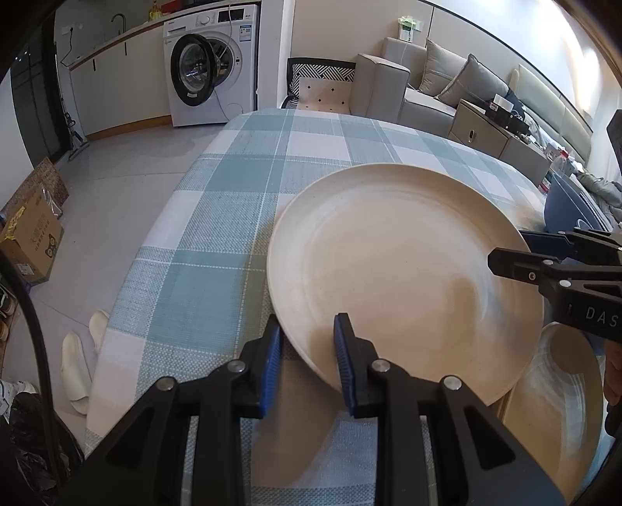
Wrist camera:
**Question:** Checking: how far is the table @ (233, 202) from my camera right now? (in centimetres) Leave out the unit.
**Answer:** 20.0

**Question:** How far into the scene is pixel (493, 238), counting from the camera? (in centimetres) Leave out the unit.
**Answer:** 15.5

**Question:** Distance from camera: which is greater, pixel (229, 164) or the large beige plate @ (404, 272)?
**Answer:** pixel (229, 164)

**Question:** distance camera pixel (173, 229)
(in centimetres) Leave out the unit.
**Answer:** 17.5

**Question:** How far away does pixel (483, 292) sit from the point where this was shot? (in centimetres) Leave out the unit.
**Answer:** 14.0

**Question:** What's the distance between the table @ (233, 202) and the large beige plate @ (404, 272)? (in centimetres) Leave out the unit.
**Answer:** 15.2

